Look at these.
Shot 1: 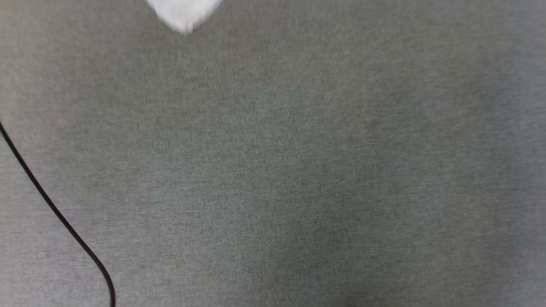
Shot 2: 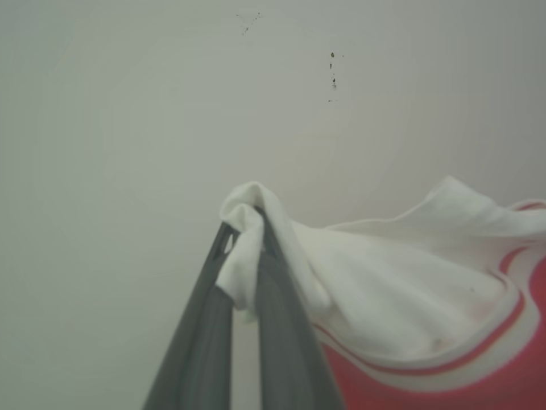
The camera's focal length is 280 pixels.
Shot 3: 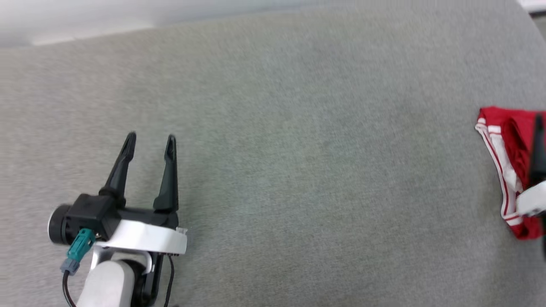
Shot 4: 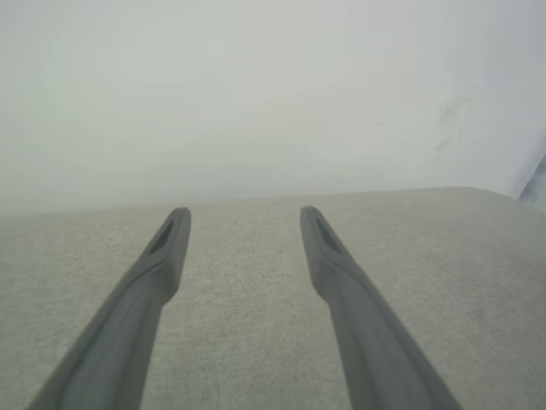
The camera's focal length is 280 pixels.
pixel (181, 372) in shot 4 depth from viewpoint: 0.174 meters.
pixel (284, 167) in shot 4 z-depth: 0.606 meters.
